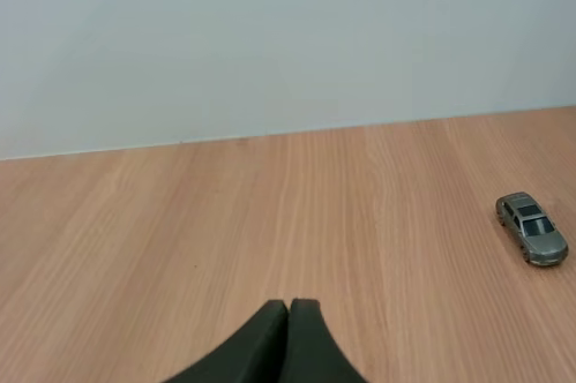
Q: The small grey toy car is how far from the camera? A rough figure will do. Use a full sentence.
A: Along the camera's viewing axis, the small grey toy car is 287mm out.
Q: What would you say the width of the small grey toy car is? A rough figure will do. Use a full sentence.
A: The real width of the small grey toy car is roughly 26mm.
